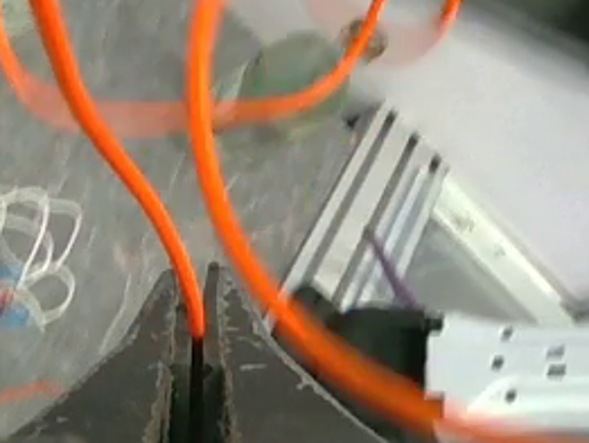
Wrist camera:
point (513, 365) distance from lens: 488 mm
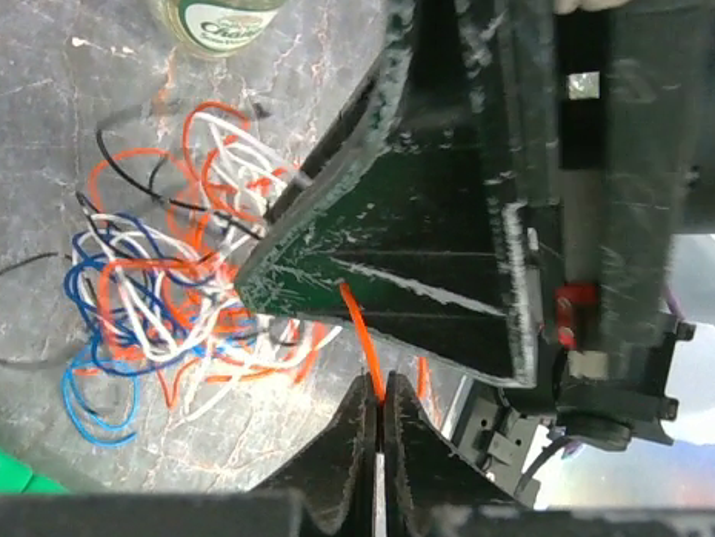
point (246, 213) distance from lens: 382 mm
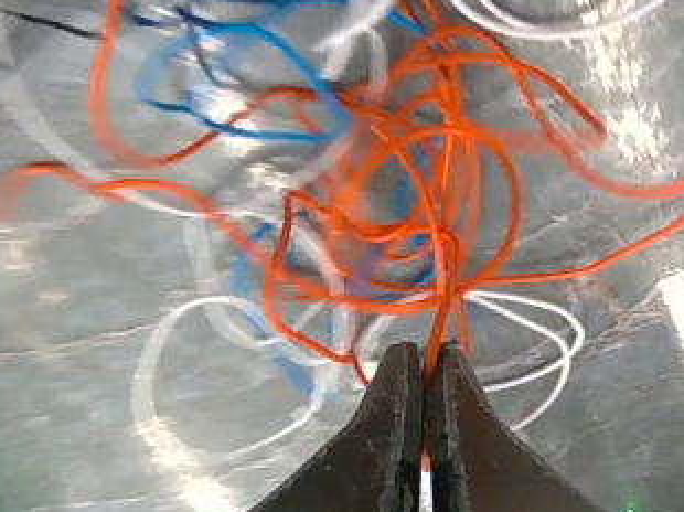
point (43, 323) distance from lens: 272 mm
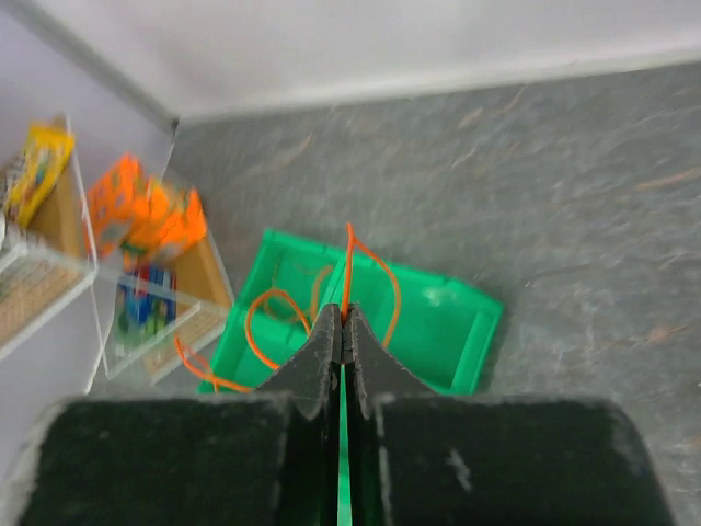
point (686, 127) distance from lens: 484 mm
